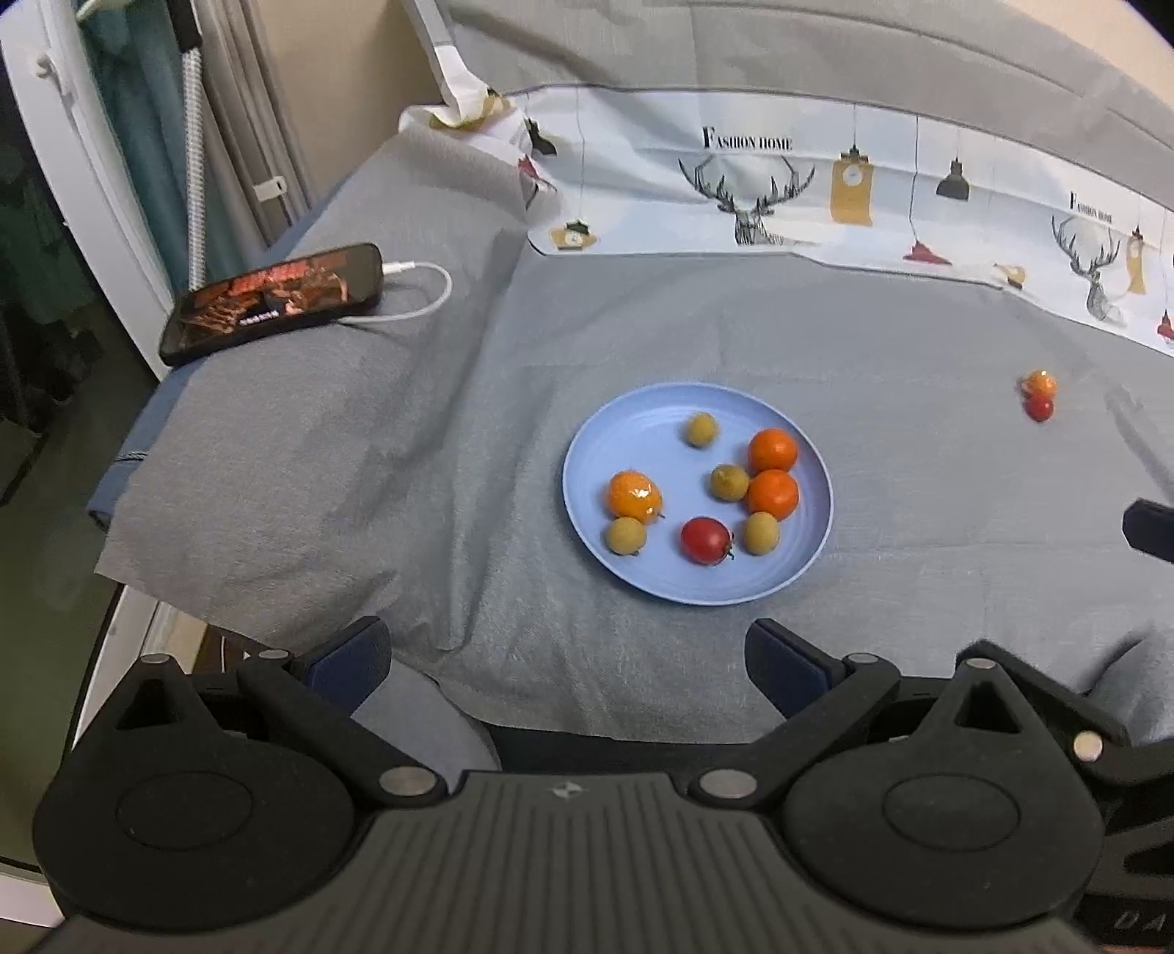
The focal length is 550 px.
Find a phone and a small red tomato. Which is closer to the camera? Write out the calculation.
Phone: pixel (315, 289), depth ≈ 30.3 cm
Small red tomato: pixel (706, 541), depth ≈ 34.5 cm
Depths: 30.3 < 34.5
Closer: phone
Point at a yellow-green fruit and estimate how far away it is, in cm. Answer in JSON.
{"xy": [625, 534], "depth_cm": 35.3}
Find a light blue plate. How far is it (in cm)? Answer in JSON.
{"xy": [637, 432], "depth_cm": 42.0}
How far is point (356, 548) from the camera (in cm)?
27.2
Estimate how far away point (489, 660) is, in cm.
32.6
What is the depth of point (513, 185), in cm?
46.9
